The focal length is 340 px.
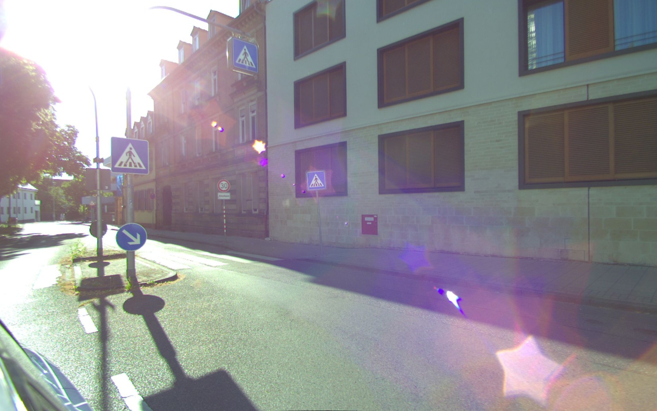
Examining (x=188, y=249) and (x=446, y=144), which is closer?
(x=446, y=144)

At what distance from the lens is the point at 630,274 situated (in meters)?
6.55

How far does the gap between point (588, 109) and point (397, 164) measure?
5.37 m

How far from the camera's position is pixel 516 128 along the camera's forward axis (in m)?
9.32

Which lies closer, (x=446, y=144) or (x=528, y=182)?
(x=528, y=182)

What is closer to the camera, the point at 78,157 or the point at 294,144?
the point at 294,144

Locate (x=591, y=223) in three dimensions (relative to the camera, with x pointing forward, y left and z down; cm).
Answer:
(827, -648, 44)

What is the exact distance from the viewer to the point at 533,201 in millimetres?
9066

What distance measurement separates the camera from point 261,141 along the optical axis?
680 inches

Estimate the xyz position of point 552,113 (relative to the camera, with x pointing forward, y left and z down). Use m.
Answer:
(8.99, -6.03, -2.33)

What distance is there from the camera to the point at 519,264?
7938mm

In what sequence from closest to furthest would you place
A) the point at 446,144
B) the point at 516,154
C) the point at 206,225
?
the point at 516,154 < the point at 446,144 < the point at 206,225

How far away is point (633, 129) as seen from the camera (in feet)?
26.3

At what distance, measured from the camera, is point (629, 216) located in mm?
7879

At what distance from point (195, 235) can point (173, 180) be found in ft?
25.5

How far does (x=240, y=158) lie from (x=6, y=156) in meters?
28.0

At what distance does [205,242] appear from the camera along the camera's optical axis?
16.9 meters

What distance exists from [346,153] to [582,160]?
289 inches

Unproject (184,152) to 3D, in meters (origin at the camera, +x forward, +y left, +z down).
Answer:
(25.84, 10.48, -3.84)

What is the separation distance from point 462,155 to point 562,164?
2.55 meters

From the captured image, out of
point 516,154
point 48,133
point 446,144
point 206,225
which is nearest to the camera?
point 516,154

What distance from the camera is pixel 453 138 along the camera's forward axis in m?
10.7

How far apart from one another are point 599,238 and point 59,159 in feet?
143
